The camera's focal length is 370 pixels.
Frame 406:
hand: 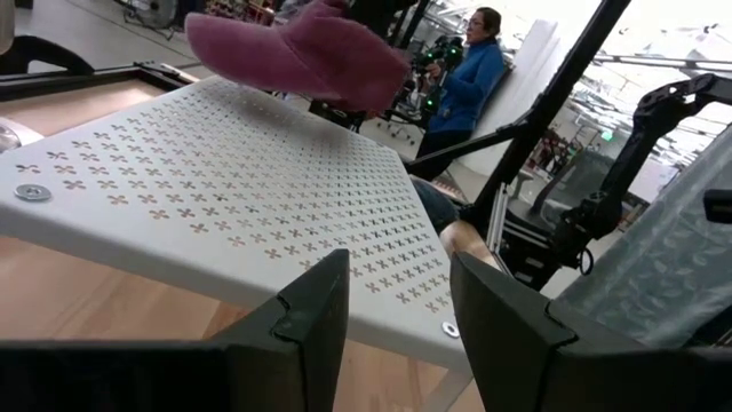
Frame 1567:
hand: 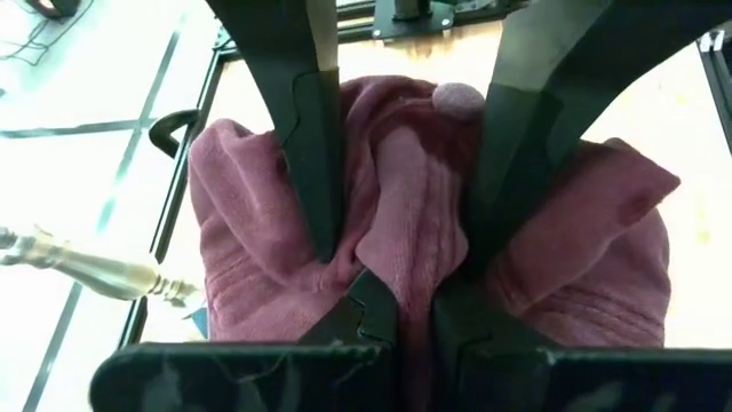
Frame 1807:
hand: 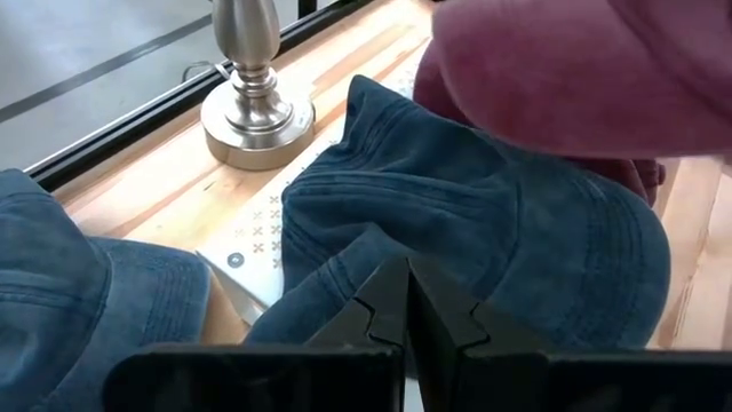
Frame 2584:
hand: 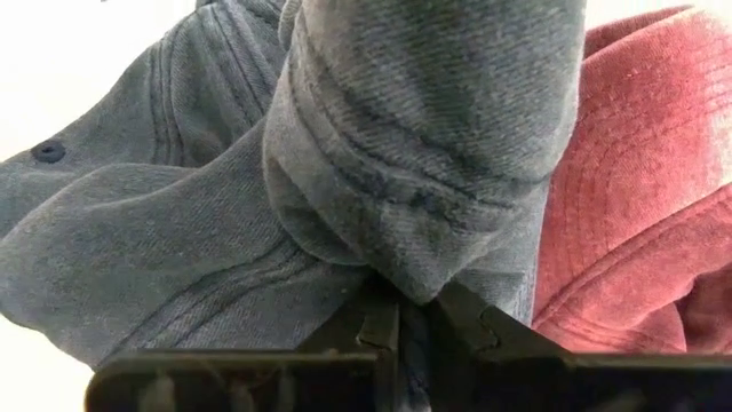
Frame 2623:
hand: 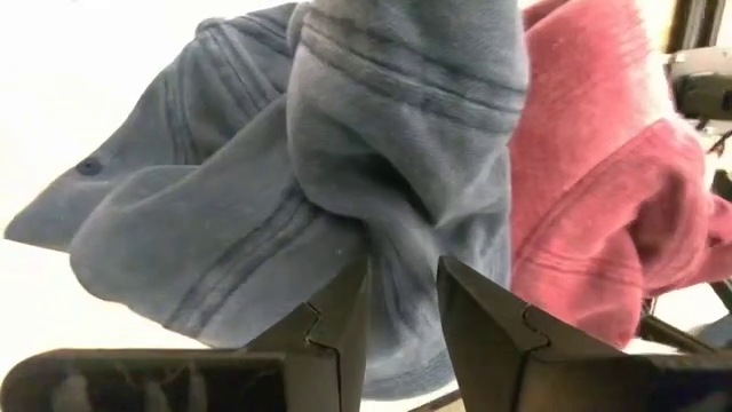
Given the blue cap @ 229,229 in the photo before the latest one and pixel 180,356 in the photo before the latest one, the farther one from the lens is the blue cap @ 229,229 in the photo before the latest one.
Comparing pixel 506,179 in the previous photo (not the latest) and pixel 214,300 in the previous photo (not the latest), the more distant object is pixel 214,300 in the previous photo (not the latest).
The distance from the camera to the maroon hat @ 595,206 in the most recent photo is 197 mm.
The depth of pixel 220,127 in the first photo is 252 mm.
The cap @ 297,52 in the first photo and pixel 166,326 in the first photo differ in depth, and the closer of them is pixel 166,326 in the first photo.
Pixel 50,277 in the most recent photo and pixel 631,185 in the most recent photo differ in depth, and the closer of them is pixel 631,185 in the most recent photo.
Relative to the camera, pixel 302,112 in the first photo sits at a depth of 372 mm.
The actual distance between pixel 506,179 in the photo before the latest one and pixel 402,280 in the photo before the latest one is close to 31 mm.
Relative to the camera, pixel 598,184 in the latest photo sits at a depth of 195 mm.
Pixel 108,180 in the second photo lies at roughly 2129 mm from the camera.
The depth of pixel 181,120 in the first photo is 234 mm.
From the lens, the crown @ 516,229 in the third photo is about 189 mm away.
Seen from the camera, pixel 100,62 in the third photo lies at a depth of 1767 mm.
